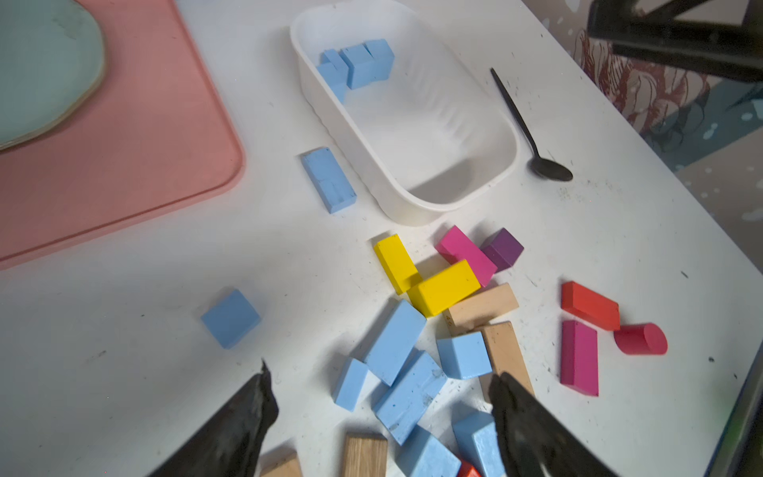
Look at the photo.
For a two-finger grasp, how wide is the light blue block at (385, 358)?
2.9 centimetres
I'm about to grab the blue cube at (465, 358). How wide is it?
3.9 centimetres
the depth at the black spoon at (549, 169)?
34.9 centimetres
